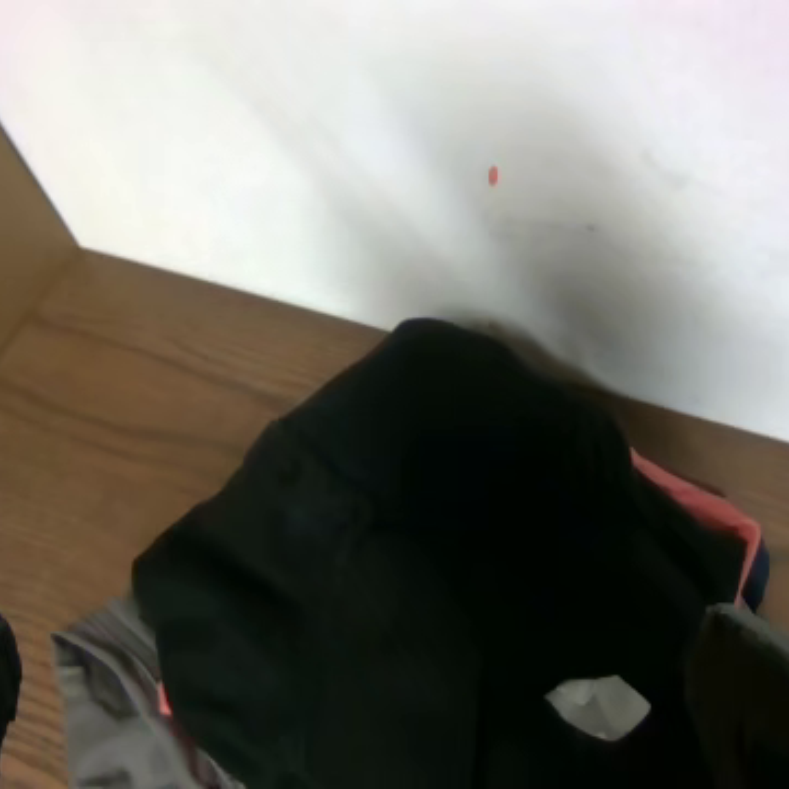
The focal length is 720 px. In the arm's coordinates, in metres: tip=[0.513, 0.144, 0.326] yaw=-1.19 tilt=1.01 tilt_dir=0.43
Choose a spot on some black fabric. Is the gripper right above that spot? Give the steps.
Black fabric: pixel (439, 559)
Spot straight below the gripper: (392, 760)
Gap right in the image ≈ 0.020 m
Gap up in the image ≈ 0.074 m
Image right, in the arm's axes = (cos(yaw), sin(yaw)) = (cos(-1.19), sin(-1.19)) = (0.372, -0.928)
Image up, in the arm's axes = (-sin(yaw), cos(yaw)) = (0.928, 0.372)
Move = gap right * image right + gap up * image up = 0.020 * (0.372, -0.928) + 0.074 * (0.928, 0.372) = (0.076, 0.009) m
Goal = tip + move = (0.513, 0.144) + (0.076, 0.009) = (0.589, 0.153) m
Distance to move = sqrt(0.076^2 + 0.009^2) = 0.077 m
Lined up (within 0.02 m)? 0.077 >= 0.02, so no
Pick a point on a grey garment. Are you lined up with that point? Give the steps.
Grey garment: pixel (126, 748)
Spot straight below the gripper: (392, 760)
Gap right in the image ≈ -0.117 m
Gap up in the image ≈ 0.009 m
Image right, in the arm's axes = (cos(yaw), sin(yaw)) = (cos(-1.19), sin(-1.19)) = (0.372, -0.928)
Image up, in the arm's axes = (-sin(yaw), cos(yaw)) = (0.928, 0.372)
Move = gap right * image right + gap up * image up = -0.117 * (0.372, -0.928) + 0.009 * (0.928, 0.372) = (-0.035, 0.112) m
Goal = tip + move = (0.513, 0.144) + (-0.035, 0.112) = (0.478, 0.256) m
Distance to move = sqrt((-0.035)^2 + 0.112^2) = 0.117 m
Lined up (within 0.02 m)? 0.117 >= 0.02, so no
